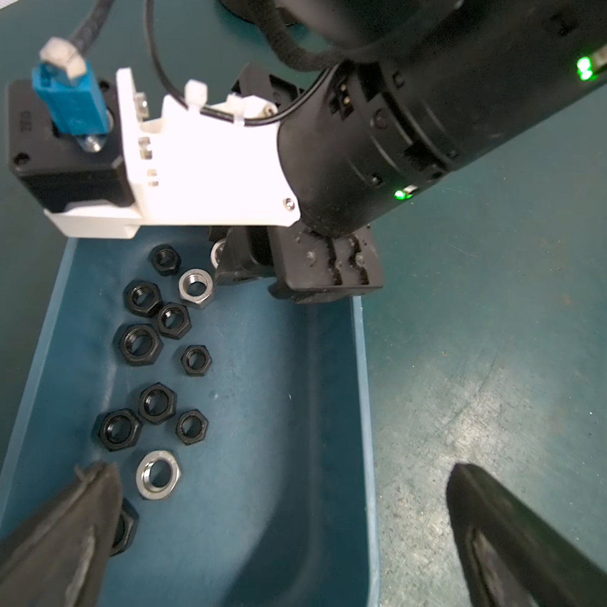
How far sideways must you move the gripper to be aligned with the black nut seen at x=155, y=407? 8.0 cm left
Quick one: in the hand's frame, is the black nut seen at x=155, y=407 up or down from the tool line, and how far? 7.4 cm down
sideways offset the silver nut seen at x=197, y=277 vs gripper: 6.1 cm left
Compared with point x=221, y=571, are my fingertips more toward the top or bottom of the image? top
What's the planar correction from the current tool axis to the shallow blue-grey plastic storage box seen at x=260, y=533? 1.4 cm left; 12.3 cm down
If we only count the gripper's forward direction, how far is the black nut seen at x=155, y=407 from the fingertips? 10.1 cm
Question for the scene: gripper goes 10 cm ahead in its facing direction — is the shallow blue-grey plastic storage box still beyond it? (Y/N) N
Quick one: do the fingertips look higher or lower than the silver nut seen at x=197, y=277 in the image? lower
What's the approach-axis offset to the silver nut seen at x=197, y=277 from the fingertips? 16.3 cm
